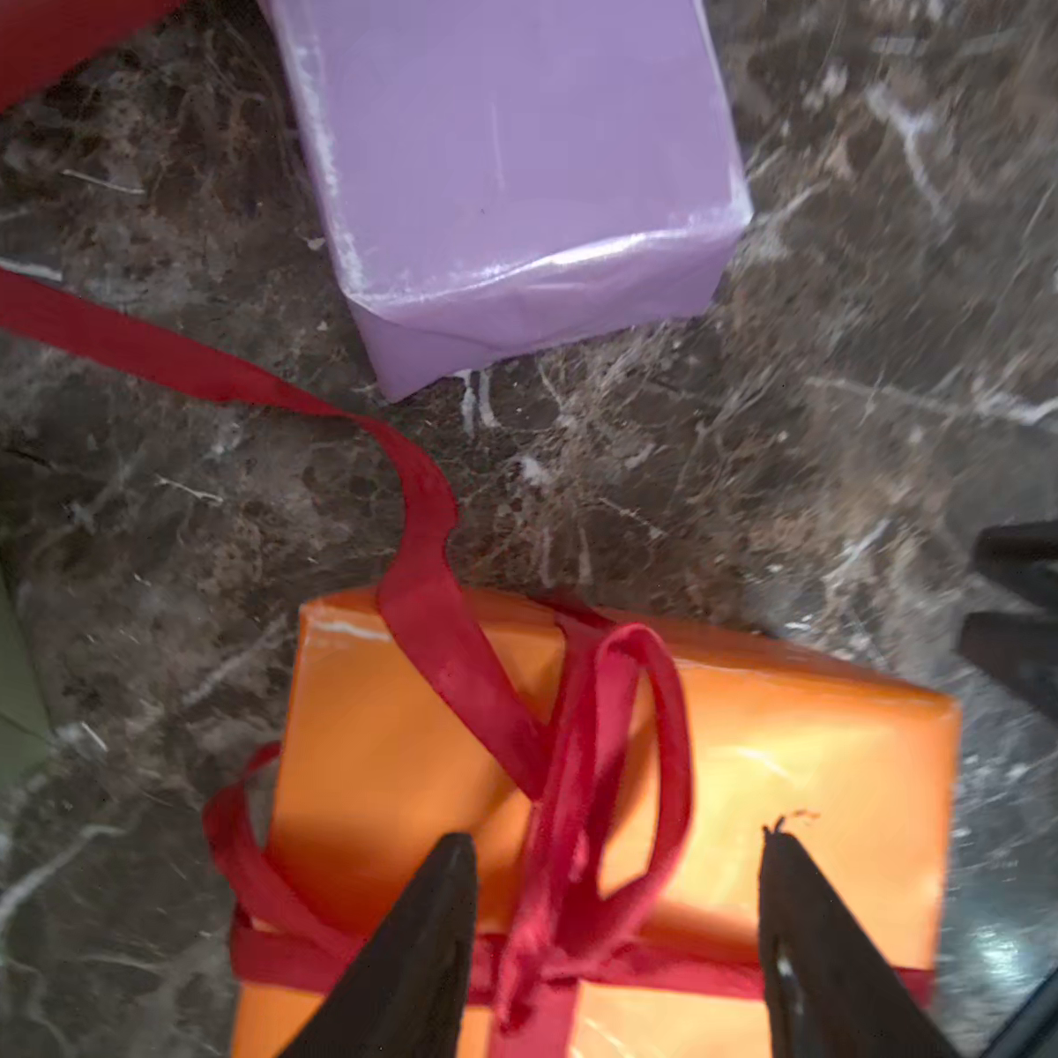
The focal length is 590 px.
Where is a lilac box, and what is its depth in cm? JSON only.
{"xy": [521, 137], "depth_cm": 17.7}
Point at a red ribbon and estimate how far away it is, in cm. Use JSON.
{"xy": [568, 942], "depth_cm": 13.1}
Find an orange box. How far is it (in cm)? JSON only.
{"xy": [827, 747], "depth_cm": 15.7}
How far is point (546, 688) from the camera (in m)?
0.14
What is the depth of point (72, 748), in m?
0.22
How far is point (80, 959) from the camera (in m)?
0.22
